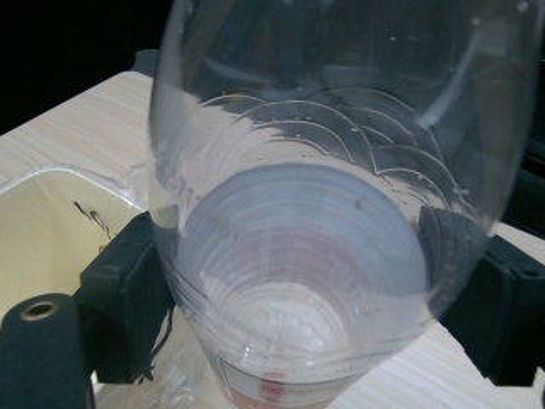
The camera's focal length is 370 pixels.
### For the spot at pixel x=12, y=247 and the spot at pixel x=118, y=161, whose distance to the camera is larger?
the spot at pixel x=118, y=161

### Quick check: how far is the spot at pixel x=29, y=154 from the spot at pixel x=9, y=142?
about 0.045 m

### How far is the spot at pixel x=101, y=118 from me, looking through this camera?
about 0.548 m

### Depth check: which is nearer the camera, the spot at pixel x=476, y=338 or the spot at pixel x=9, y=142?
the spot at pixel x=476, y=338

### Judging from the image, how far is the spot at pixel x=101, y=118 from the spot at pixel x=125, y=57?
about 0.521 m

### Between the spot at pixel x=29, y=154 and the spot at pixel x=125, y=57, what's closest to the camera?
the spot at pixel x=29, y=154

